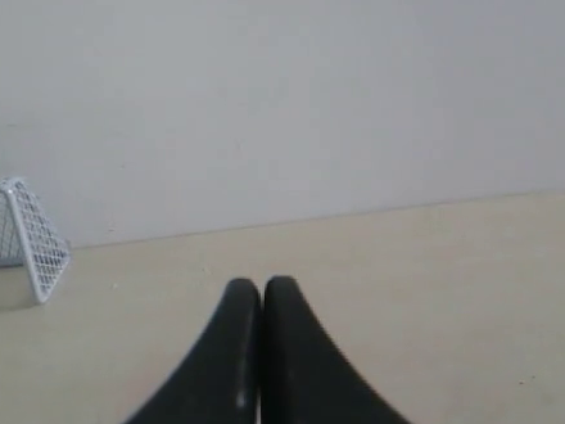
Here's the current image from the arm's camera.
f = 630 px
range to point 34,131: 64.3 cm.
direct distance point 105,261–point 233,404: 63.7 cm.
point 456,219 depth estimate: 69.0 cm.
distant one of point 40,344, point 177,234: Point 177,234.
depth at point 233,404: 7.7 cm.
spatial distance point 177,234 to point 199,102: 16.3 cm.
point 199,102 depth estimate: 63.5 cm.
